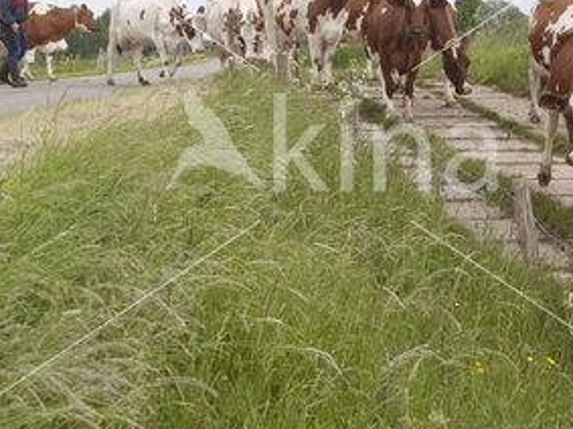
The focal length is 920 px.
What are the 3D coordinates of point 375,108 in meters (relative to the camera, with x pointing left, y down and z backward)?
(-1.56, -1.85, -15.95)

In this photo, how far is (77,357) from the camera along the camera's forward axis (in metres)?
3.32

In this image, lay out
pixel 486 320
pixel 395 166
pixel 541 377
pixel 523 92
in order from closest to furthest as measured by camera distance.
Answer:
pixel 541 377
pixel 486 320
pixel 395 166
pixel 523 92

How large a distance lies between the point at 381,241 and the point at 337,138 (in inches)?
136

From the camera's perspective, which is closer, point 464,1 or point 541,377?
point 541,377

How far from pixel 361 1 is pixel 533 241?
36.3 ft

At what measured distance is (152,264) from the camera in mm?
4663

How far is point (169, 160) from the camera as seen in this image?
21.9ft

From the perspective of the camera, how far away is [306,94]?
14263 millimetres

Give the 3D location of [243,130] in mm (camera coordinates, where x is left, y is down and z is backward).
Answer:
(390, -782, -8562)

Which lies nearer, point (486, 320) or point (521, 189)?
point (486, 320)

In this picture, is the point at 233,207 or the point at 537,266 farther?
the point at 537,266

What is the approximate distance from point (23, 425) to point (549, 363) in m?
3.16

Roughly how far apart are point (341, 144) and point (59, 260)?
504 centimetres

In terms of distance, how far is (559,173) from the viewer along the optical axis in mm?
11288

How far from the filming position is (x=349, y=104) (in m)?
12.7

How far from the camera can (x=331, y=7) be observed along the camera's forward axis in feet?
57.1

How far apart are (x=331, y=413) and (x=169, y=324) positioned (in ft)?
2.57

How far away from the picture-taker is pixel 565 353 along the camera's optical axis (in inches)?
221

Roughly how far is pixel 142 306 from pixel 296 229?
262 centimetres

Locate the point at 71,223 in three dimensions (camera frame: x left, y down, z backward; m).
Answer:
(1.15, 0.04, -5.07)

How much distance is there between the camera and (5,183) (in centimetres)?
538

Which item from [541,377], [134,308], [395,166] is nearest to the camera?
[134,308]
